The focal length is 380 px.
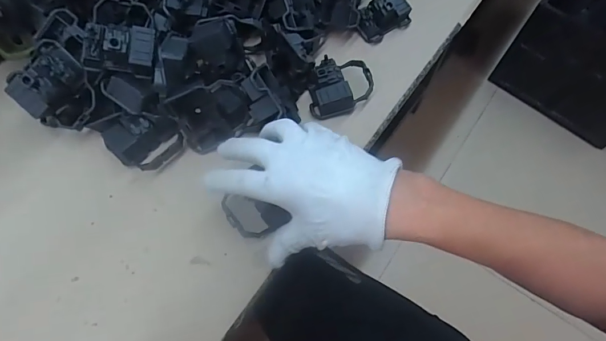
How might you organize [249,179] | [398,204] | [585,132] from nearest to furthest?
[398,204], [249,179], [585,132]

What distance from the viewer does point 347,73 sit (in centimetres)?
45.2

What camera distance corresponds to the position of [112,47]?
0.345 meters

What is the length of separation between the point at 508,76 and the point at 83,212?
133.0 cm

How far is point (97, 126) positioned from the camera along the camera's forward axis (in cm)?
39.4

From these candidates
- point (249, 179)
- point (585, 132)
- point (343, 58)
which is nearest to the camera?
point (249, 179)

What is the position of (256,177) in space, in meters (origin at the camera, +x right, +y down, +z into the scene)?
(-0.037, 0.006, 0.296)

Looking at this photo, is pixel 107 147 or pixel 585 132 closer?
pixel 107 147

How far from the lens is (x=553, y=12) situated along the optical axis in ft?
3.479

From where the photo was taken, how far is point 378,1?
1.493ft

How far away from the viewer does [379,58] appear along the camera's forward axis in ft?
1.956

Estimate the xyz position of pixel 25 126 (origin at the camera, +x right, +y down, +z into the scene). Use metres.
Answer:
(-0.307, -0.049, 0.415)

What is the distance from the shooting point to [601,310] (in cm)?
28.6

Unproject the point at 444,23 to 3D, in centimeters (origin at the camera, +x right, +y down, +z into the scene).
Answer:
(20.3, -21.0, 53.8)

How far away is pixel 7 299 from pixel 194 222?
17.4 centimetres

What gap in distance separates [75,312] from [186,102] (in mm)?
220

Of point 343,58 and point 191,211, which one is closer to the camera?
point 191,211

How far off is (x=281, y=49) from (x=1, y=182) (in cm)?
32.4

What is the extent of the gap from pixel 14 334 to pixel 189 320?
0.475ft

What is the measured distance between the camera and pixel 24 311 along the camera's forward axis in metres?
0.331

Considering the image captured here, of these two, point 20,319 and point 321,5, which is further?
point 321,5

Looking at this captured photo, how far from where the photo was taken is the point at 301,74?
0.391 metres

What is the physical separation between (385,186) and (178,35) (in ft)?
0.893
